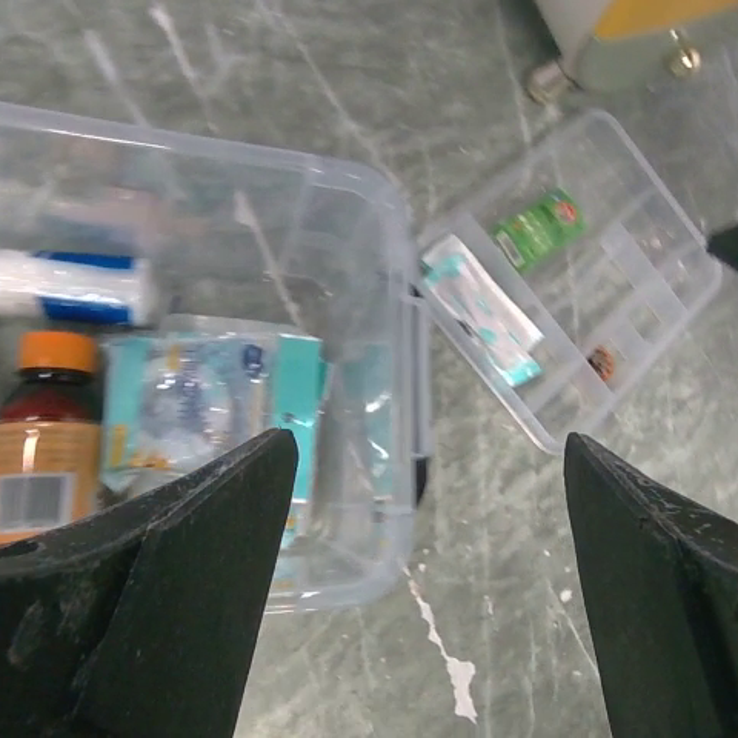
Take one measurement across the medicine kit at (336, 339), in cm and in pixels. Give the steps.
Actual size ~ 16.3 cm
Opposite edges: (331, 606), (341, 162)
Size in pixels = sqrt((341 - 331)**2 + (606 - 162)**2) = 444 px
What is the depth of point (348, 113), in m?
0.370
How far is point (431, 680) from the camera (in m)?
0.330
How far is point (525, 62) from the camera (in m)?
0.430
